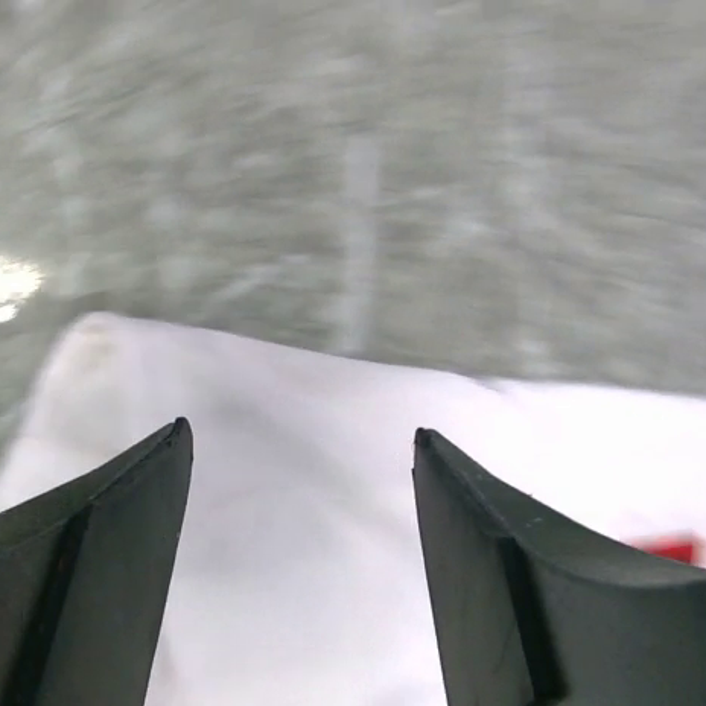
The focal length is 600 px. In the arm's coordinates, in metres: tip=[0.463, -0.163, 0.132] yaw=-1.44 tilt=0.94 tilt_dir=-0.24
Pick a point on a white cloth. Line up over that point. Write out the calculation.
White cloth: at (298, 615)
Spot straight below the gripper: (194, 402)
Error right in the picture ≈ 0.047 m
Error up in the picture ≈ -0.100 m
Picture right, in the arm's axes = (cos(yaw), sin(yaw)) = (cos(-1.44), sin(-1.44)) = (0.130, -0.991)
Picture up, in the arm's axes = (-sin(yaw), cos(yaw)) = (0.991, 0.130)
Move = error right × picture right + error up × picture up = 0.047 × (0.130, -0.991) + (-0.100) × (0.991, 0.130) = (-0.093, -0.060) m
Goal = tip + move = (0.463, -0.163) + (-0.093, -0.060) = (0.370, -0.223) m
Length of the move = √((-0.093)² + (-0.060)²) = 0.111 m
Lined up already (within 0.02 m)? 0.111 ≥ 0.02, so no
